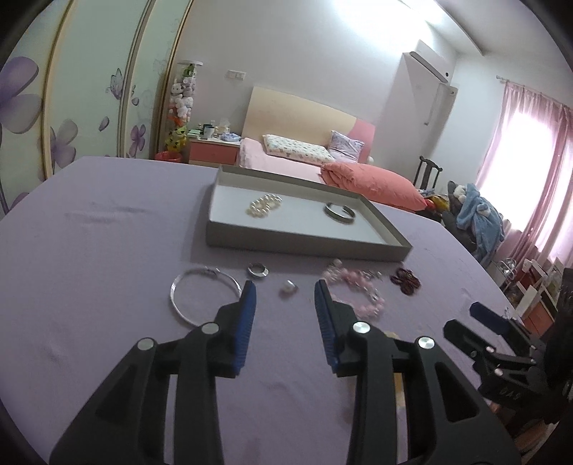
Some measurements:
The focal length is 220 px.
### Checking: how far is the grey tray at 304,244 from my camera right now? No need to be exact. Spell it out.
Twenty-eight centimetres.

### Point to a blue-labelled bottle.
Not found.

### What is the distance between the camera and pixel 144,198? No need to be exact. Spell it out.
Twenty-nine centimetres.

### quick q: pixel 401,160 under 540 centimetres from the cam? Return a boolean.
True

